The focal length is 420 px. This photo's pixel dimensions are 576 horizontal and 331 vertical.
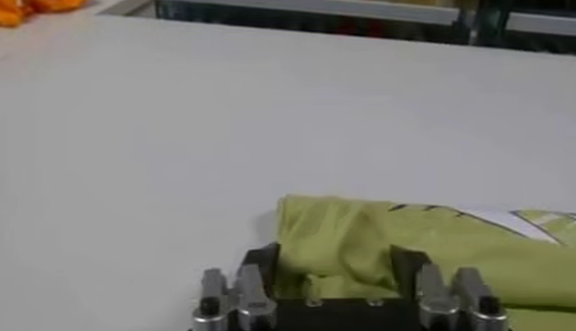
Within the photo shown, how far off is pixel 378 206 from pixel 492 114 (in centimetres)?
20.9

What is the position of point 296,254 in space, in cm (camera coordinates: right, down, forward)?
(0.5, 5.2, 24.4)

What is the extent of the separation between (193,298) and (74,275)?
65 mm

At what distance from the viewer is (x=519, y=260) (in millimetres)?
248

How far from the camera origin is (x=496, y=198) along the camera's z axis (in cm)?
29.2

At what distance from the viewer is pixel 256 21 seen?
124.1 centimetres

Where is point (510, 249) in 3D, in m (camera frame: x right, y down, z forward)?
(0.138, 0.052, 0.253)

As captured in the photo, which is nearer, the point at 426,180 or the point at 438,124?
the point at 426,180

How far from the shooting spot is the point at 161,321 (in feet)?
0.671

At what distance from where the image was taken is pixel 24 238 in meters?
0.245

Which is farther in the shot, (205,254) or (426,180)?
(426,180)

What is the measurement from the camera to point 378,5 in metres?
0.989

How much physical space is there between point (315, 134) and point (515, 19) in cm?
87.1

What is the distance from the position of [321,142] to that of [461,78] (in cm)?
22.2

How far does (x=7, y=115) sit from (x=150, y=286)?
0.235 meters

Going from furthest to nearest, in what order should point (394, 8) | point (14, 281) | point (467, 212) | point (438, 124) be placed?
1. point (394, 8)
2. point (438, 124)
3. point (467, 212)
4. point (14, 281)

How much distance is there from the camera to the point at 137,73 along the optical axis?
43.4cm

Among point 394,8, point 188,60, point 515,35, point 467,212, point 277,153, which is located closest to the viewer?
point 467,212

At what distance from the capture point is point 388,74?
18.15 inches

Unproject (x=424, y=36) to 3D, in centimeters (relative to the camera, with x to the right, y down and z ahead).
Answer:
(40.4, -38.2, 121.2)

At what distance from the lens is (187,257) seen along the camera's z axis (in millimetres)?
237

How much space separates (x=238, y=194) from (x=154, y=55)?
264 mm

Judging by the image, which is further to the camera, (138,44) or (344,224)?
(138,44)
